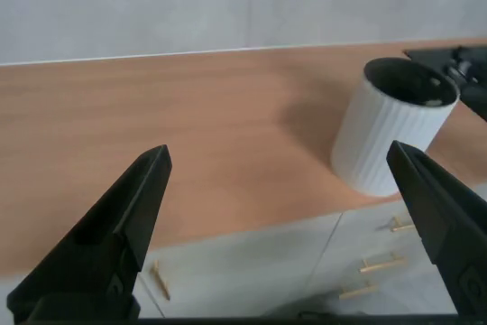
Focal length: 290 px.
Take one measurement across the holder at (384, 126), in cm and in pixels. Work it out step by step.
Physical size ≈ 23.2 cm
Opposite edges: (348, 185), (422, 65)
Size in pixels = √((422 − 348)² + (185 − 65)²) = 141 px
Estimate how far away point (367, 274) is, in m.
1.03
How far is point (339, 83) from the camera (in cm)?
79.0
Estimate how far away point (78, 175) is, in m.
0.51
